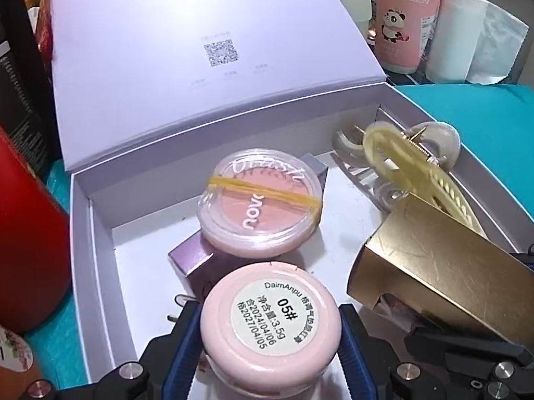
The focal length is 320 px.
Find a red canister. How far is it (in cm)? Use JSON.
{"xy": [2, 230], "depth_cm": 12.2}
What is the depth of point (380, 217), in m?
0.20
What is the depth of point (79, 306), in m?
0.11
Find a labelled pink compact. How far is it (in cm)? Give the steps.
Position in the image: (260, 205)
Edge pixels: (201, 197), (320, 210)
Span in the image = sqrt((320 - 201)^2 + (210 - 197)^2) = 120 px
True span: about 5.0 cm
Depth = focal length * true span / span in the image = 320 * 5.0 / 120 = 13.3 cm
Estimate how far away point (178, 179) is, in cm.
19.7
